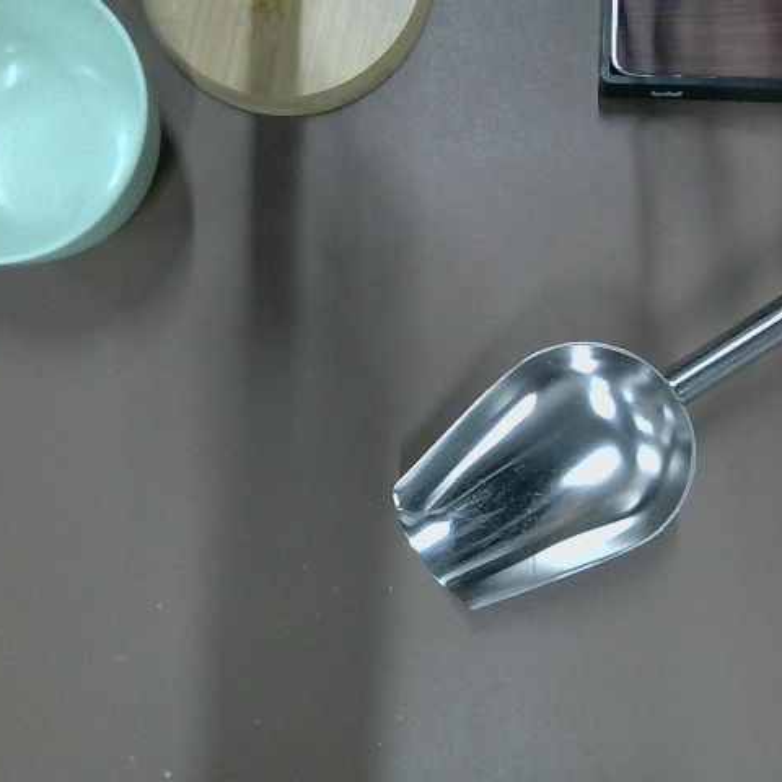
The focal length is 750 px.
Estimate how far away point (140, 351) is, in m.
0.378
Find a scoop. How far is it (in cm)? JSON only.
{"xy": [548, 473], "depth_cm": 35.5}
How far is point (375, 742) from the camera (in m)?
0.370
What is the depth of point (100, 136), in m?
0.374
